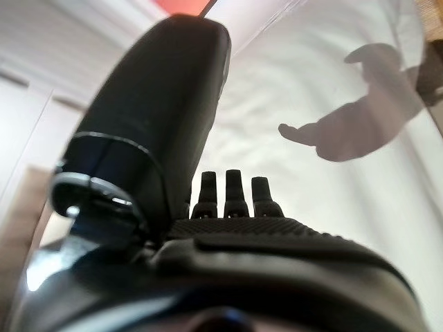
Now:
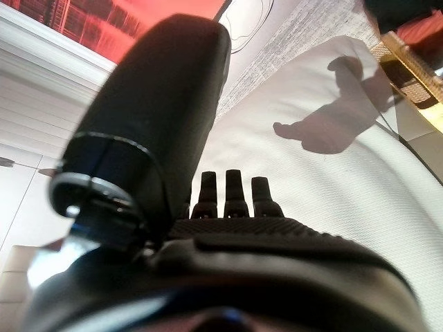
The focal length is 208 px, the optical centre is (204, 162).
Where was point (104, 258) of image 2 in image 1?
on the gripper
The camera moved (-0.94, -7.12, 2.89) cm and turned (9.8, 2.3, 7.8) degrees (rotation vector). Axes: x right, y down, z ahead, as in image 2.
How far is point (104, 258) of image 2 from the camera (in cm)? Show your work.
Match in image 1: it moves with the camera, so can't triangulate
Depth by eye ≈ 5.4 cm
